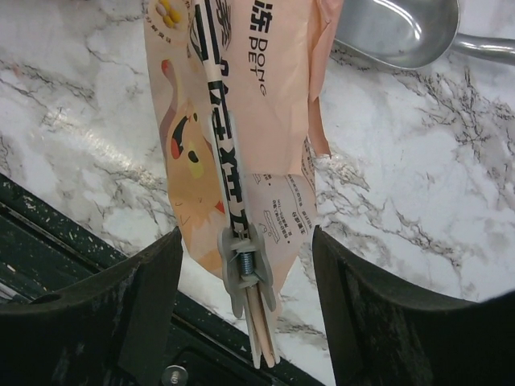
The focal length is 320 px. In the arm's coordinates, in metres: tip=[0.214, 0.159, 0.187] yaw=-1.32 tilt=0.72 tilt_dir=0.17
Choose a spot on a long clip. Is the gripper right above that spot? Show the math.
Long clip: at (241, 269)
Going straight down, the gripper lands at: (246, 229)
Error right in the image ≈ -0.002 m
Error up in the image ≈ -0.023 m
Image right, in the arm's axes = (cos(yaw), sin(yaw)) = (cos(-1.32), sin(-1.32)) = (0.248, -0.969)
Image up, in the arm's axes = (-sin(yaw), cos(yaw)) = (0.969, 0.248)
Move = error right * image right + error up * image up = -0.002 * (0.248, -0.969) + (-0.023) * (0.969, 0.248) = (-0.023, -0.004) m
Goal = tip + move = (0.214, 0.159) + (-0.023, -0.004) = (0.191, 0.155) m
Length of the move = sqrt((-0.023)^2 + (-0.004)^2) = 0.023 m
Lined up (within 0.02 m)? 0.023 >= 0.02, so no
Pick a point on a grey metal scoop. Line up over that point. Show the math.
Grey metal scoop: at (398, 29)
Going straight down, the gripper lands at: (246, 229)
Error right in the image ≈ 0.154 m
Error up in the image ≈ 0.151 m
Image right, in the arm's axes = (cos(yaw), sin(yaw)) = (cos(-1.32), sin(-1.32)) = (0.248, -0.969)
Image up, in the arm's axes = (-sin(yaw), cos(yaw)) = (0.969, 0.248)
Move = error right * image right + error up * image up = 0.154 * (0.248, -0.969) + 0.151 * (0.969, 0.248) = (0.185, -0.112) m
Goal = tip + move = (0.214, 0.159) + (0.185, -0.112) = (0.399, 0.047) m
Length of the move = sqrt(0.185^2 + (-0.112)^2) = 0.216 m
Lined up to begin with (within 0.02 m)? 0.216 >= 0.02, so no
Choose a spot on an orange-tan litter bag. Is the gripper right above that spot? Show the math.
Orange-tan litter bag: at (265, 104)
Going straight down, the gripper lands at: (246, 229)
Error right in the image ≈ 0.014 m
Error up in the image ≈ 0.066 m
Image right, in the arm's axes = (cos(yaw), sin(yaw)) = (cos(-1.32), sin(-1.32)) = (0.248, -0.969)
Image up, in the arm's axes = (-sin(yaw), cos(yaw)) = (0.969, 0.248)
Move = error right * image right + error up * image up = 0.014 * (0.248, -0.969) + 0.066 * (0.969, 0.248) = (0.067, 0.003) m
Goal = tip + move = (0.214, 0.159) + (0.067, 0.003) = (0.281, 0.162) m
Length of the move = sqrt(0.067^2 + 0.003^2) = 0.067 m
Lined up (within 0.02 m)? 0.067 >= 0.02, so no
